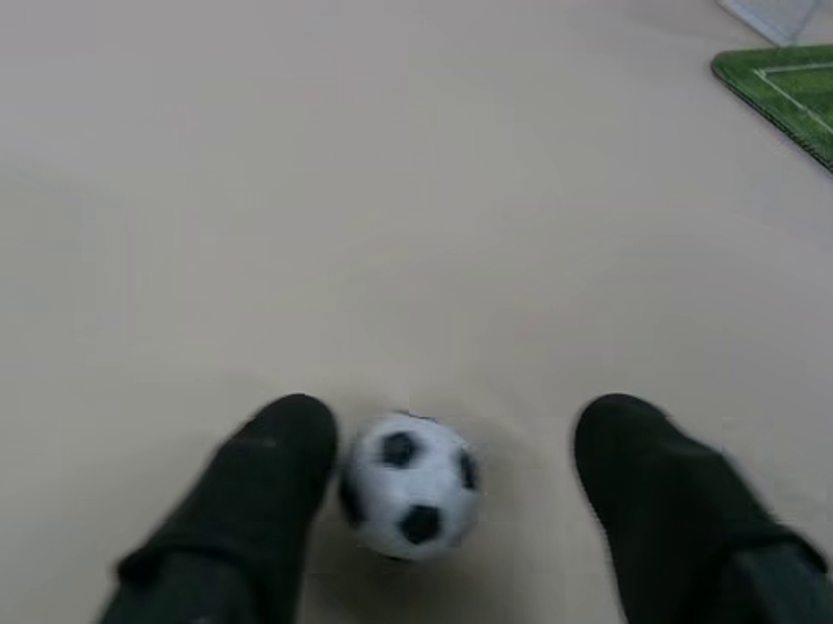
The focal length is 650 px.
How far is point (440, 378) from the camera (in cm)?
12.3
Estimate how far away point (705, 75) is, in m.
0.220
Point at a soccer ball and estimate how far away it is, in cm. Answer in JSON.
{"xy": [409, 486], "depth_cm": 9.1}
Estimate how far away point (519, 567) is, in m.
0.100
